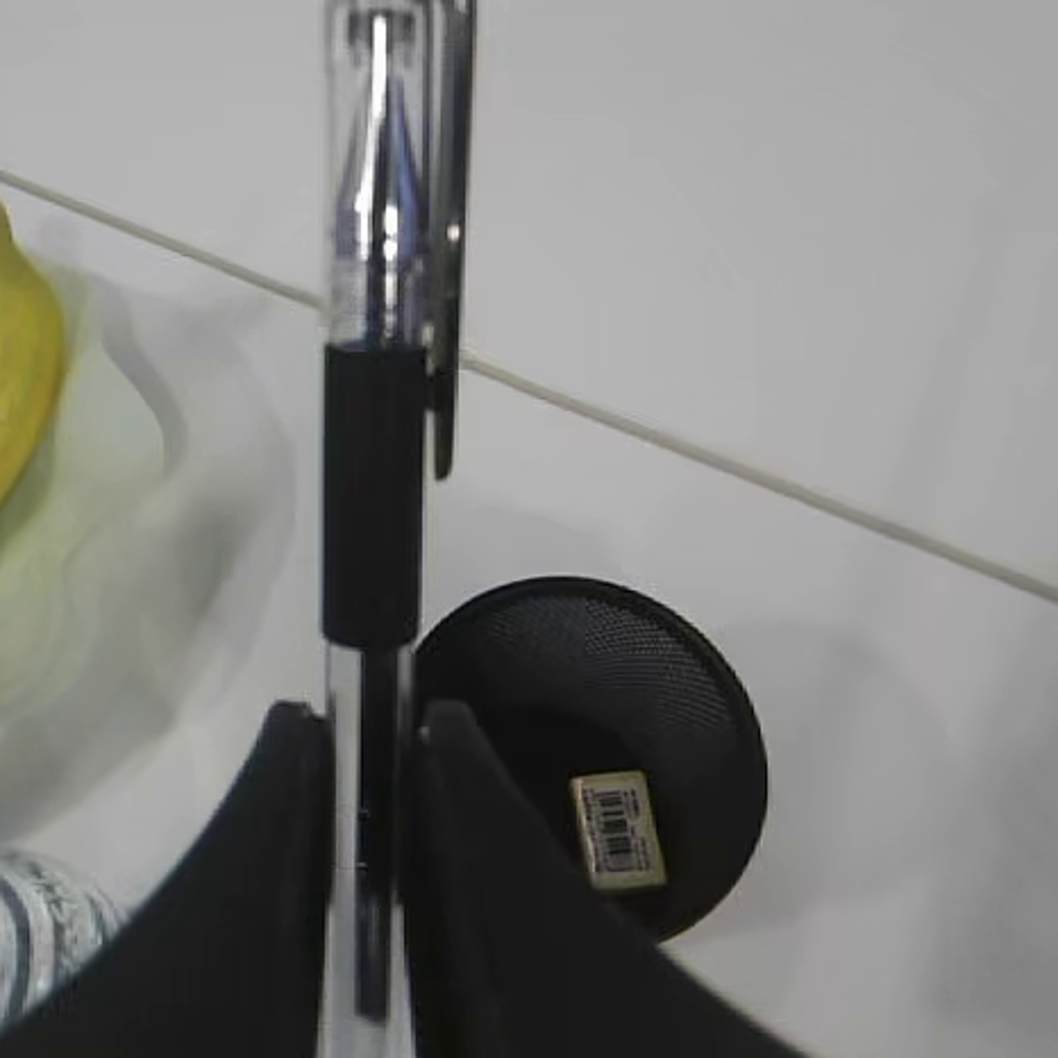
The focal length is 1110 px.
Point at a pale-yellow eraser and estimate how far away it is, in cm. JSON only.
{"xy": [616, 825], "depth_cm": 32.3}
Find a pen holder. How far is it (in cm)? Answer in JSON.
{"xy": [668, 684], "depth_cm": 28.1}
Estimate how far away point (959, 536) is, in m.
0.38
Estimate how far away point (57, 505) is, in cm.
39.2
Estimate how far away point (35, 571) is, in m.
0.39
